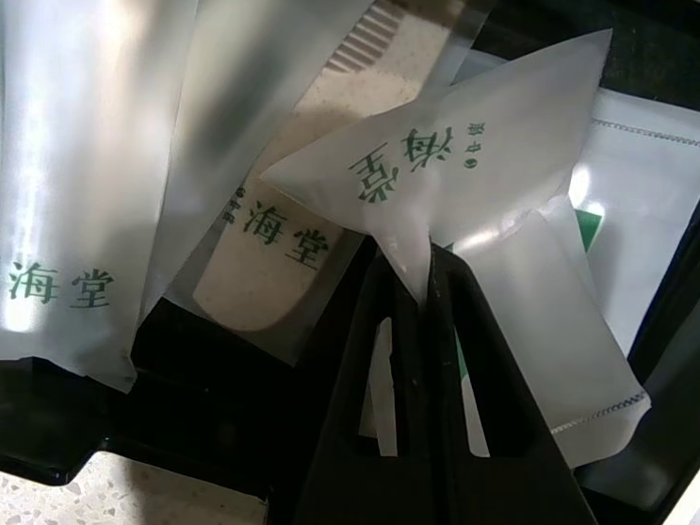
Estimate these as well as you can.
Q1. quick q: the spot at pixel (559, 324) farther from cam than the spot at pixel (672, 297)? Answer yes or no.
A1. no

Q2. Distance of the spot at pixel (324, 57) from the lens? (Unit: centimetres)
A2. 13.2

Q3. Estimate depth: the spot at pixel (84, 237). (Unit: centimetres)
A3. 12.8

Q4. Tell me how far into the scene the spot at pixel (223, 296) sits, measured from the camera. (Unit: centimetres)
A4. 15.1

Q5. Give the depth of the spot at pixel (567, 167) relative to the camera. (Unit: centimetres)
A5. 12.3

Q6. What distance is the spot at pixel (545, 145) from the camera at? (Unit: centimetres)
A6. 11.9

